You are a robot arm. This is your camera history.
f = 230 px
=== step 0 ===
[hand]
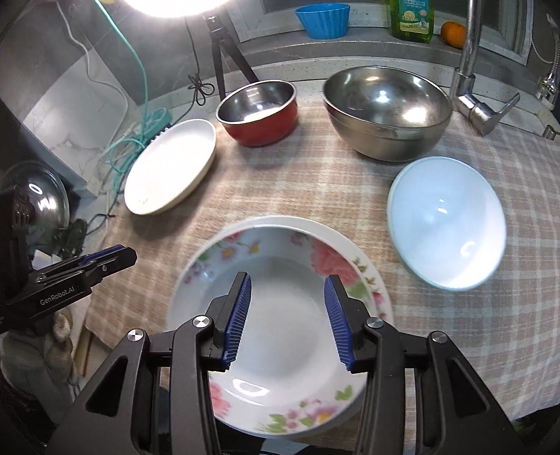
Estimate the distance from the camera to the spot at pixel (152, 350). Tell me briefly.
Looks like 2.5in.

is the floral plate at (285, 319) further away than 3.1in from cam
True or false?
True

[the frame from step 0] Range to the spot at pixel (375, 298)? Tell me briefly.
It's roughly 6.2in from the lens.

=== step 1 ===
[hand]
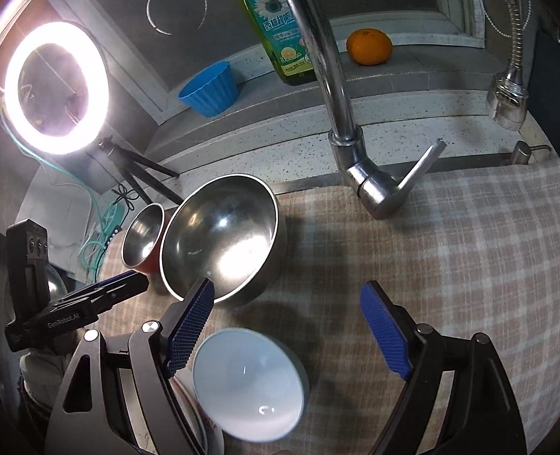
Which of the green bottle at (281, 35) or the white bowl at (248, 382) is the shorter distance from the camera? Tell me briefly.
The white bowl, by the look of it.

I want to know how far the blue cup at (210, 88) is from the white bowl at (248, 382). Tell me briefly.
16.2in or so.

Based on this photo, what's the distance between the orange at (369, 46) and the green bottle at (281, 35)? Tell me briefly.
My estimate is 5.0in.

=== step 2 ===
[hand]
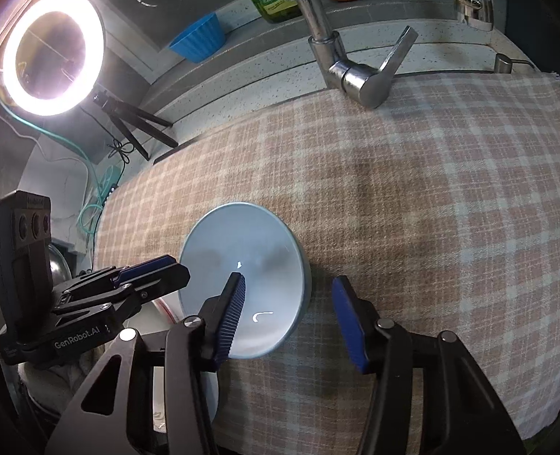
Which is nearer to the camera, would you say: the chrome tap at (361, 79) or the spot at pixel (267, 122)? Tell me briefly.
The chrome tap at (361, 79) is closer.

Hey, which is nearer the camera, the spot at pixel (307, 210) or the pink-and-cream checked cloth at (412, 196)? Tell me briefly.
The pink-and-cream checked cloth at (412, 196) is nearer.

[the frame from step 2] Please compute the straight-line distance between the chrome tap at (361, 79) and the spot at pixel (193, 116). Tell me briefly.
Straight line: 14.6in.

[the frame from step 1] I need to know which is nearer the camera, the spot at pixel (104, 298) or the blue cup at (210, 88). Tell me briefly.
The spot at pixel (104, 298) is nearer the lens.

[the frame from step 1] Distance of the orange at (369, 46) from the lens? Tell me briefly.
It's 8.9in away.

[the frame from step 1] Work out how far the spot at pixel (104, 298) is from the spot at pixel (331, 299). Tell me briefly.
8.4in or so.

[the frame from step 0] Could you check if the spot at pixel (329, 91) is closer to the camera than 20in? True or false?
True

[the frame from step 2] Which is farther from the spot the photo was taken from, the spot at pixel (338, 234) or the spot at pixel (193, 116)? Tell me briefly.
The spot at pixel (193, 116), it's more distant.

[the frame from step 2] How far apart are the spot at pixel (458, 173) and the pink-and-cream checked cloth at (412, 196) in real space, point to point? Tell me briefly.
I get 2.1in.

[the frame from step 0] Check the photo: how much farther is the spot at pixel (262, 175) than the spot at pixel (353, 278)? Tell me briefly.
The spot at pixel (262, 175) is farther by 4.2in.

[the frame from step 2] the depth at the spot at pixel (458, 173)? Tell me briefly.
Somewhere near 5.8in.

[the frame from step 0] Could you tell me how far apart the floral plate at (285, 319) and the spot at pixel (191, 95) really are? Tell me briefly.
That's roughly 22.1in.

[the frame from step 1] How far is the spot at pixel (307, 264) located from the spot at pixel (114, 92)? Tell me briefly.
The distance is about 21.9in.

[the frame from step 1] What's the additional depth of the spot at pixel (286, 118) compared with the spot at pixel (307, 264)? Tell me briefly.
About 4.0in further away.

